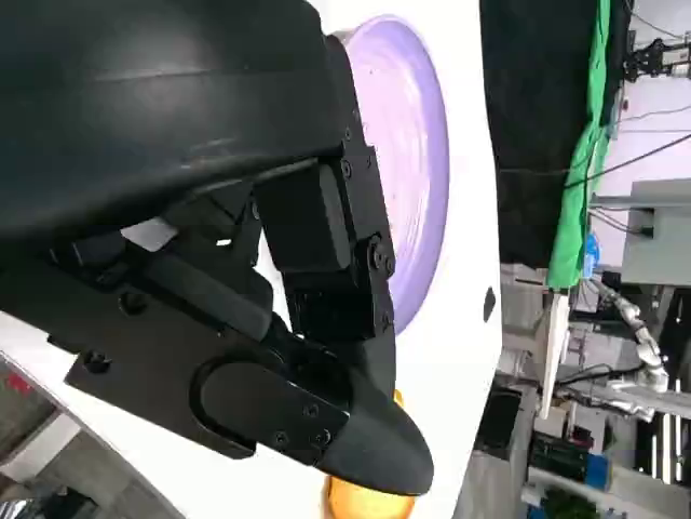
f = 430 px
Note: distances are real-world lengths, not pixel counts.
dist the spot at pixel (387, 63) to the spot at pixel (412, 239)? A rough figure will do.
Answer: 133 mm
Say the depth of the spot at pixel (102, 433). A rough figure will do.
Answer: 155 mm
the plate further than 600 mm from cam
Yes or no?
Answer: no
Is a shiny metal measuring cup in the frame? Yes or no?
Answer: no
